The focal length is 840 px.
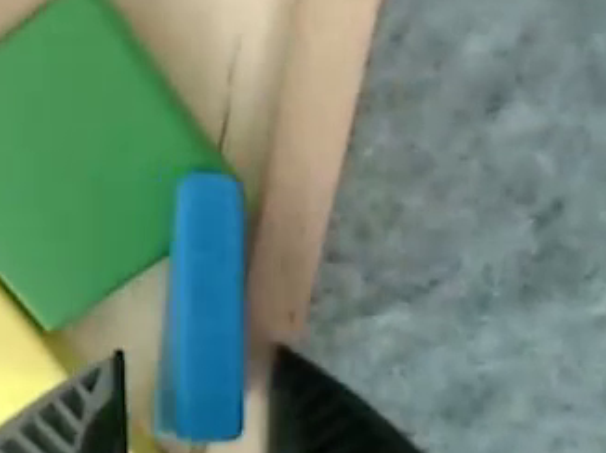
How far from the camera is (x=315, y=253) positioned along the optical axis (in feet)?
0.373

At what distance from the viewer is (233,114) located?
113mm

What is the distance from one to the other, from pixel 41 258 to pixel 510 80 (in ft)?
0.208

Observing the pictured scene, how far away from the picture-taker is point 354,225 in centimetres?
11.1

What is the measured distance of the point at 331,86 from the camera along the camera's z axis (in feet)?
0.342

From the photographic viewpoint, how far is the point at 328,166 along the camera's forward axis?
0.354 feet

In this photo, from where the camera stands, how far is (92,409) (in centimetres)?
10.1

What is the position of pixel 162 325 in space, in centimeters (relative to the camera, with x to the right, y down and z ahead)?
(-2.0, 1.4, 11.6)

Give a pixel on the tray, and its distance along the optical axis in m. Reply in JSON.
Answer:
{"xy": [342, 65], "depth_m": 0.103}

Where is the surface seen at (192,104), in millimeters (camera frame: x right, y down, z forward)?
(-15, -16, 112)

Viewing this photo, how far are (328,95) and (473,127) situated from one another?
1.8 cm

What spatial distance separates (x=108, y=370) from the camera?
0.355 ft

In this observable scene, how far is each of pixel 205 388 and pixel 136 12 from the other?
0.049 meters

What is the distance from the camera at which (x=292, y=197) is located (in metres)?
0.110

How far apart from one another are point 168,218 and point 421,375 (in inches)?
1.68
